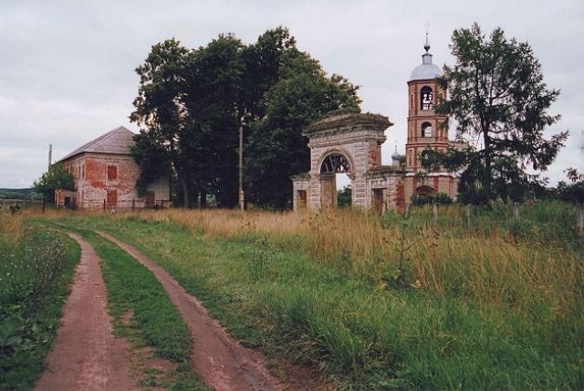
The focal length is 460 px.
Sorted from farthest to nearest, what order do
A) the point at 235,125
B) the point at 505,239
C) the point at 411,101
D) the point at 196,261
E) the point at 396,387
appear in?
the point at 411,101 > the point at 235,125 > the point at 196,261 > the point at 505,239 > the point at 396,387

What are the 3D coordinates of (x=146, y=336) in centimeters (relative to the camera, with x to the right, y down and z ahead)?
(-184, 179, 588)

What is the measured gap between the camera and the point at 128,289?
27.8ft

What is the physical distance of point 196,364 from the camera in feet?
17.0

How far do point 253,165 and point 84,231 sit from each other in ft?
38.2

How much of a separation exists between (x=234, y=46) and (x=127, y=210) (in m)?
15.2

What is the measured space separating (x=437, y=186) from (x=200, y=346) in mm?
45901

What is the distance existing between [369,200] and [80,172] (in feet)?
97.6

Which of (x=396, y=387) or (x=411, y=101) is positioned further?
(x=411, y=101)

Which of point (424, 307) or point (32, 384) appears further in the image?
point (424, 307)

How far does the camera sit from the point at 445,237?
29.3 feet

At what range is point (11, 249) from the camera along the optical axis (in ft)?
35.7

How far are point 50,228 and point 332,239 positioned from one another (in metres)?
14.1

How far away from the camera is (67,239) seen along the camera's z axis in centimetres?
1597

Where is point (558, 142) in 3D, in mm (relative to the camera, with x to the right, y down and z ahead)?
(9462, -1860, 16438)

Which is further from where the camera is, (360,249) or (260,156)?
(260,156)

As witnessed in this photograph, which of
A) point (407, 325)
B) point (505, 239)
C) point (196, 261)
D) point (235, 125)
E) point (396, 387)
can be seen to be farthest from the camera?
point (235, 125)

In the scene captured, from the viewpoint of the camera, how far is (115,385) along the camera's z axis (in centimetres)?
452

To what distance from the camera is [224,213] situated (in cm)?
2245

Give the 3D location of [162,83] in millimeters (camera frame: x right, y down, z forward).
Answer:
(-9816, -8498, 35250)

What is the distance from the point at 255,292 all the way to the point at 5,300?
3.70 metres

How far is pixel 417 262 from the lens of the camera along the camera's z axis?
7562mm

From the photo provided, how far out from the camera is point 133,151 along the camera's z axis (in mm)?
38188
